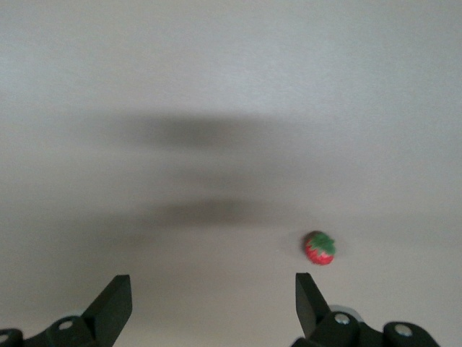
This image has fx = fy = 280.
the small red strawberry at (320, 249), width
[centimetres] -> 3.0
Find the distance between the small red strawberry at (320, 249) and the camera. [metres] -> 0.289
